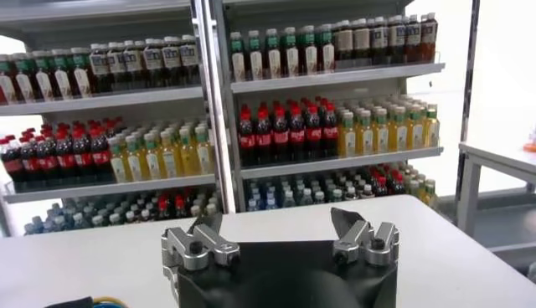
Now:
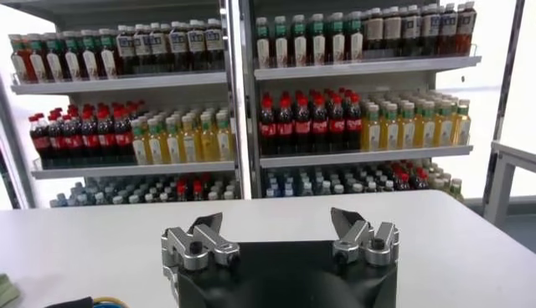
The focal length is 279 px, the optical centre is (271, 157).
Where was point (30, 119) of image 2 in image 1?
[1, 141]
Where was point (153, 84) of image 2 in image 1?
[129, 102]
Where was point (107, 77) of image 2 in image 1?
[81, 96]
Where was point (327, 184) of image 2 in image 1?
[308, 191]
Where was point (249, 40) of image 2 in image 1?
[225, 54]
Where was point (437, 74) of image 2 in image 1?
[407, 79]
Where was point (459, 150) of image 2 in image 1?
[431, 151]
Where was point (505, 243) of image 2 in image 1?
[466, 243]
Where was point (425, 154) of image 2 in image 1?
[399, 157]
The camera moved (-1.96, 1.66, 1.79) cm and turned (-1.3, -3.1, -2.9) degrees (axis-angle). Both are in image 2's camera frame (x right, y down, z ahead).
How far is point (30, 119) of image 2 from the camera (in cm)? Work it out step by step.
In image 1: (1, 141)
Lens distortion: small
With the camera's turn undone = (1, 141) rotated by (1.3, 3.1, 2.9) degrees = (30, 123)
Parallax in y = 123 - 119 = 4 px, too small to triangulate
Estimated depth ~ 115.7 cm
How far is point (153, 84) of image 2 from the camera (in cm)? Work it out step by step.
In image 1: (129, 102)
Lens distortion: small
With the camera's turn undone = (129, 102) rotated by (1.3, 3.1, 2.9) degrees = (150, 90)
Parallax in y = 90 - 84 = 6 px, too small to triangulate
Estimated depth ~ 108.9 cm
